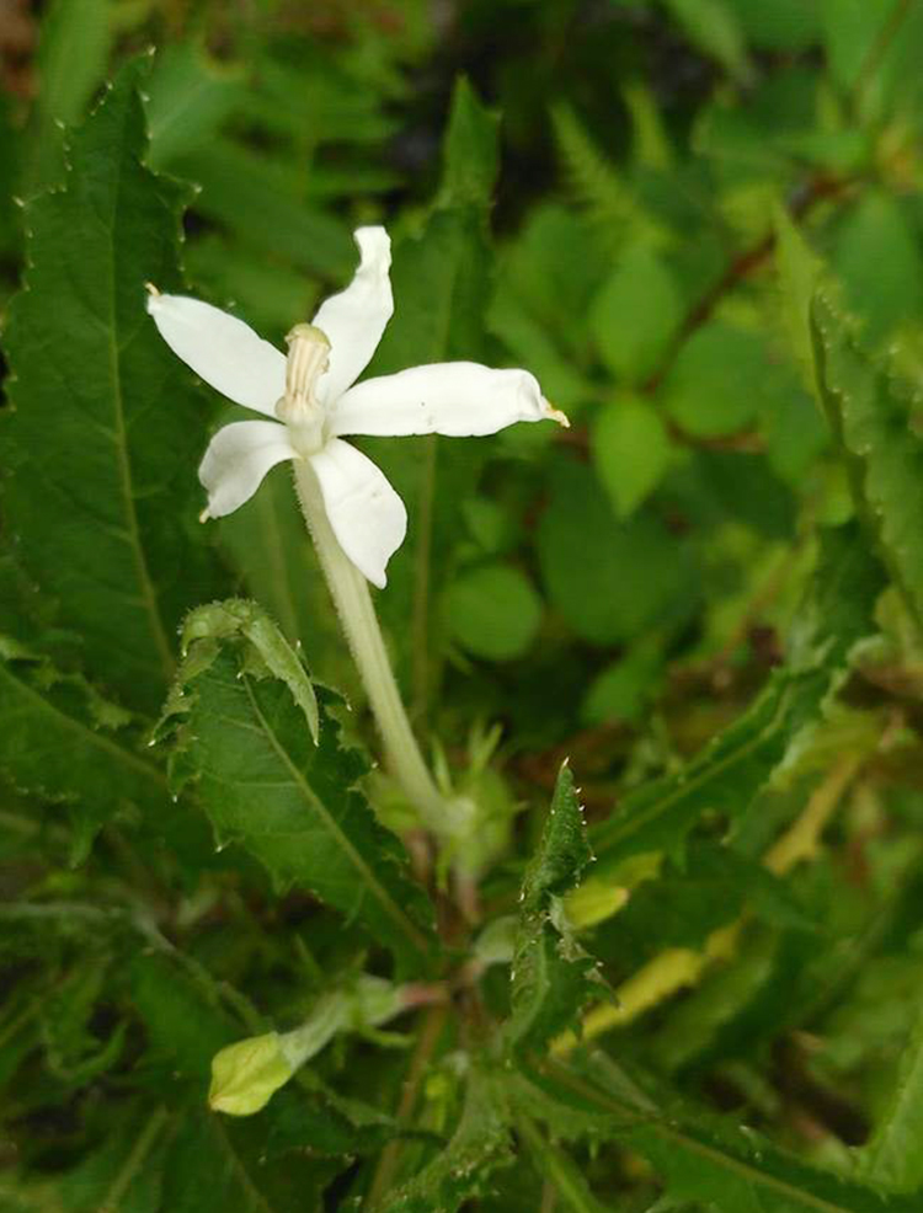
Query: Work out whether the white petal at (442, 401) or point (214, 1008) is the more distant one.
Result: That would be point (214, 1008).
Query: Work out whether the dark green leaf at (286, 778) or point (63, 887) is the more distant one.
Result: That would be point (63, 887).
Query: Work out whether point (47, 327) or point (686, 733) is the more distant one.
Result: That would be point (686, 733).
